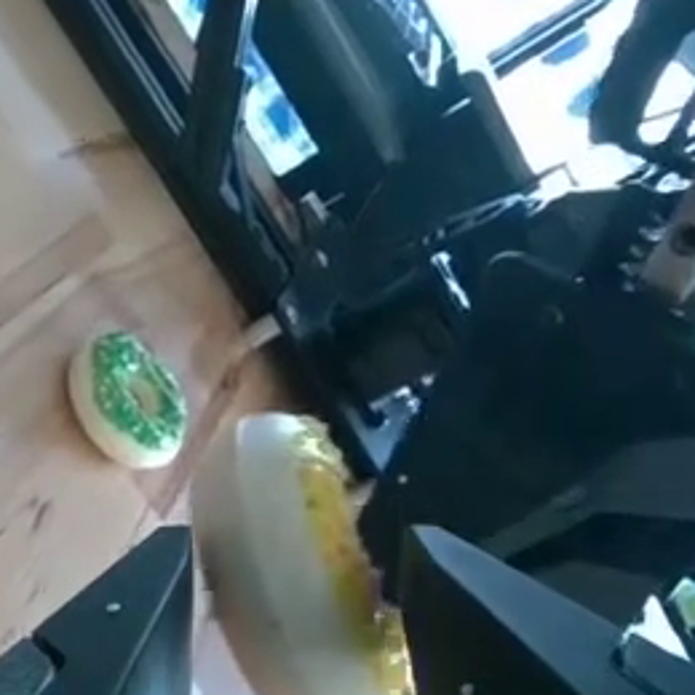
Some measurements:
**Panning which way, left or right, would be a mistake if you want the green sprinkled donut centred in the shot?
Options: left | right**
right

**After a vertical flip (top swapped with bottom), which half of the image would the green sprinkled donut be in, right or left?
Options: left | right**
left

